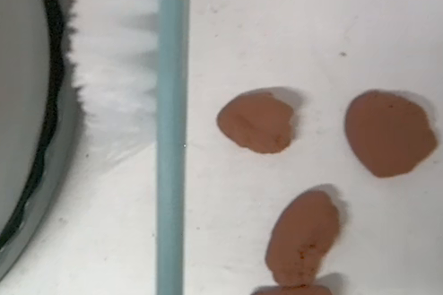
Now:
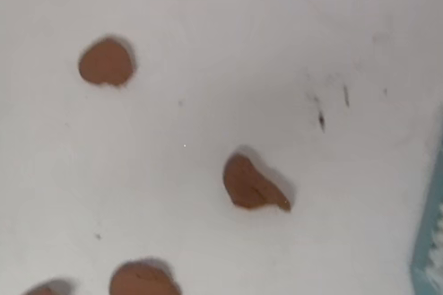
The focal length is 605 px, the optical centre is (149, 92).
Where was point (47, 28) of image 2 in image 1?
out of view
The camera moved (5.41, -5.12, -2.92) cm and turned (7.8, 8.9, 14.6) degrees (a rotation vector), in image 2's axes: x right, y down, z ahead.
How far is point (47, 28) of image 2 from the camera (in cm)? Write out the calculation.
Same point in image 1: out of view, so can't triangulate
Estimated depth: about 27.4 cm
